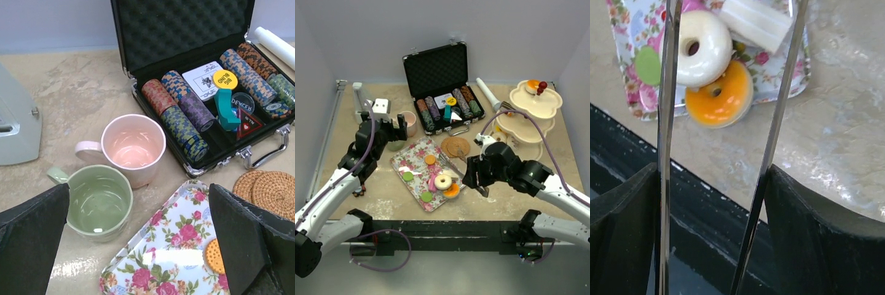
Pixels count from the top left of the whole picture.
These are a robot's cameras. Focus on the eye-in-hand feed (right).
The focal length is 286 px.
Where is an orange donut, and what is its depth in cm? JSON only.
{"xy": [720, 98], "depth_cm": 26.5}
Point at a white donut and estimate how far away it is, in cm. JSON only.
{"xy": [703, 48], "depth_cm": 24.3}
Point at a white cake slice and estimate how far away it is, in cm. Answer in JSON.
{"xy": [757, 20], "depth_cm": 25.1}
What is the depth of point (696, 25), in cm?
24.6
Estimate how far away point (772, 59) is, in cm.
28.0
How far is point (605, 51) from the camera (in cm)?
36.3
